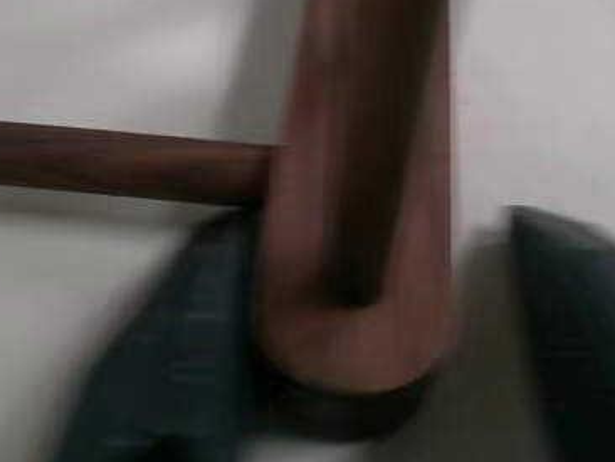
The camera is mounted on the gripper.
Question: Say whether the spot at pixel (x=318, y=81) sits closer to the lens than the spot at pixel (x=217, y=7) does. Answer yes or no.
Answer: yes

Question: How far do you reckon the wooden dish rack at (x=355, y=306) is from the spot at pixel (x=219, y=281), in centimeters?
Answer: 1.7 centimeters

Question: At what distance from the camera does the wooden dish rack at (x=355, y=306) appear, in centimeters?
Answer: 8.4 centimeters

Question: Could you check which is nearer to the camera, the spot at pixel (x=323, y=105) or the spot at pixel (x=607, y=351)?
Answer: the spot at pixel (x=607, y=351)

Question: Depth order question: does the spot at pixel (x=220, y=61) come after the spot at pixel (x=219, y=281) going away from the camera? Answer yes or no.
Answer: yes

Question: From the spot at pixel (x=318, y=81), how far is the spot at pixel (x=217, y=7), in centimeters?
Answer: 3.9 centimeters

